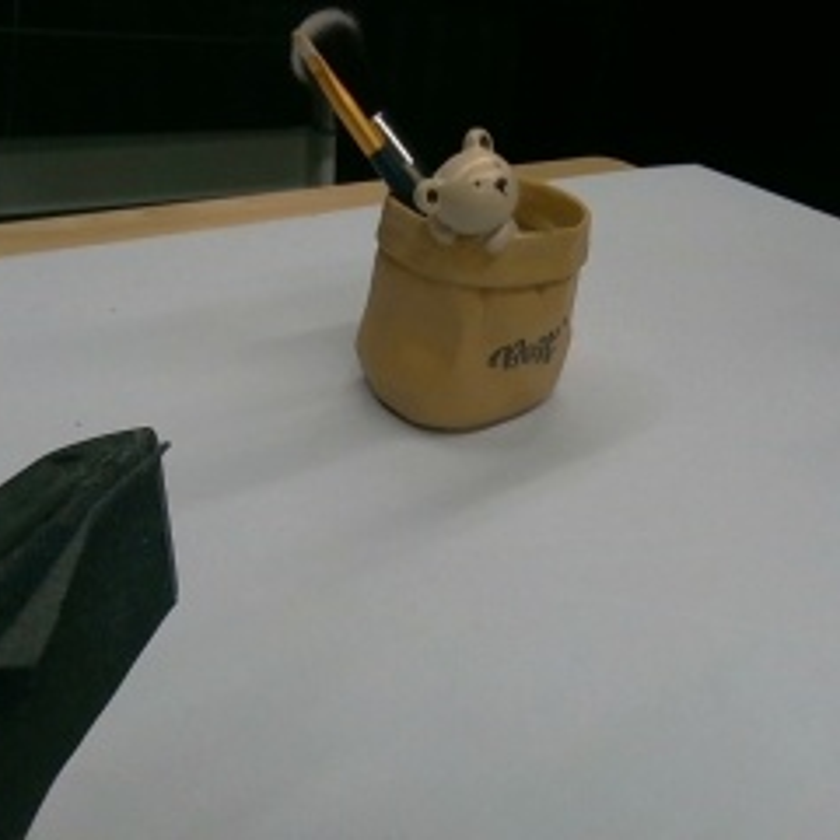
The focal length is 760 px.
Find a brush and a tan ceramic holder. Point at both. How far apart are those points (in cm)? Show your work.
Brush: pixel (327, 61), depth ≈ 26.0 cm
Tan ceramic holder: pixel (467, 316), depth ≈ 26.2 cm
Gap in the image plane ≈ 10.0 cm
Depth gap = 26.2 − 26.0 = 0.2 cm
Total distance = √(gap in the image plane² + depth gap²) = √(10.0² + 0.2²) = 10.0 cm
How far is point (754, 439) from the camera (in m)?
0.31
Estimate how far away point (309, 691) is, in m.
0.19
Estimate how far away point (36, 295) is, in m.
0.34
